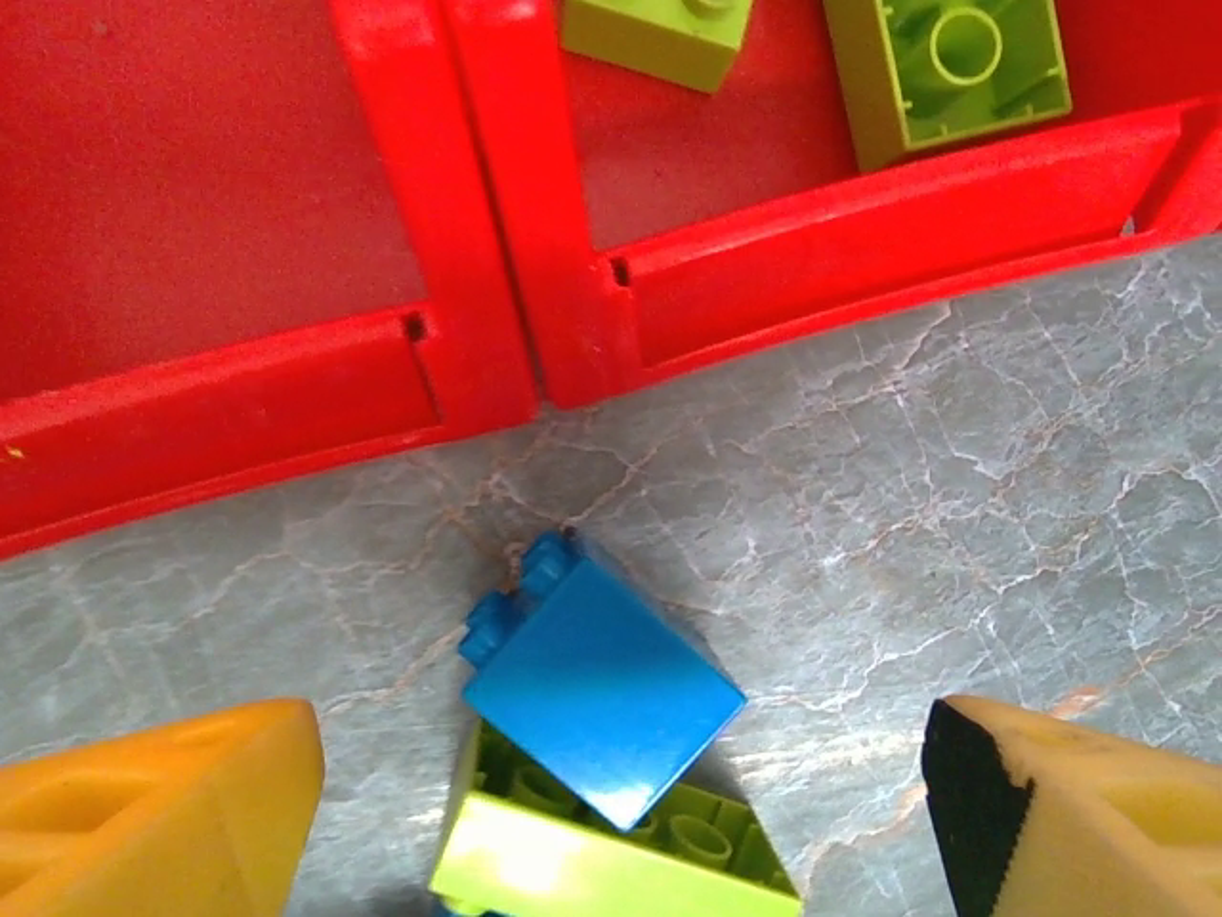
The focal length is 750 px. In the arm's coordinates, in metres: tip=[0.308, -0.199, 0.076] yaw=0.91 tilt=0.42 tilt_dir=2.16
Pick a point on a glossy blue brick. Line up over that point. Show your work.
Glossy blue brick: at (602, 688)
Spot straight below the gripper: (586, 660)
Offset right in the picture ~ 0.003 m
Offset up in the picture ~ -0.005 m
Picture right, in the arm's axes = (cos(yaw), sin(yaw)) = (cos(0.91), sin(0.91)) = (0.614, 0.790)
Picture up, in the arm's axes = (-sin(yaw), cos(yaw)) = (-0.790, 0.614)
Move = offset right * picture right + offset up * picture up = 0.003 * (0.614, 0.790) + (-0.005) * (-0.790, 0.614) = (0.006, -0.001) m
Target = tip + move = (0.308, -0.199) + (0.006, -0.001) = (0.314, -0.200) m
Length of the move = sqrt(0.006**2 + (-0.001)**2) = 0.006 m
Lined up to begin with (within 0.02 m)? 0.006 < 0.02, so yes
